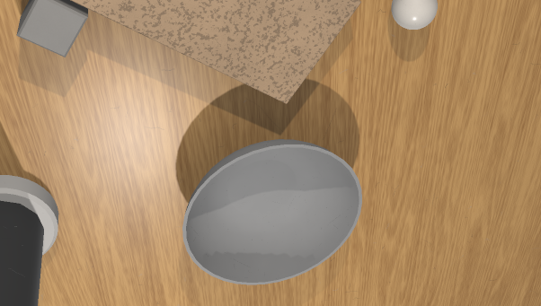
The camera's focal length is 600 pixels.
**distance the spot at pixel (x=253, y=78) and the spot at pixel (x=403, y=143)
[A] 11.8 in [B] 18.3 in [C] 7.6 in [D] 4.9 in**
C

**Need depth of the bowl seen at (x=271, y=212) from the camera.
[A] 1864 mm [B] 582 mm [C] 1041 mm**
B

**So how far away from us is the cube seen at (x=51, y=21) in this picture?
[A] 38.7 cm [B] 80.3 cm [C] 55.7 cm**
A

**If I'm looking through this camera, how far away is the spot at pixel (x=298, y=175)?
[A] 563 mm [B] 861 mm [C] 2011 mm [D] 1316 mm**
A

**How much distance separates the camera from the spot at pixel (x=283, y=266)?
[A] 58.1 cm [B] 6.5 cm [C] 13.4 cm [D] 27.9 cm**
A

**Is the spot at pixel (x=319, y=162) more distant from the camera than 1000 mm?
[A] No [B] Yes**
A

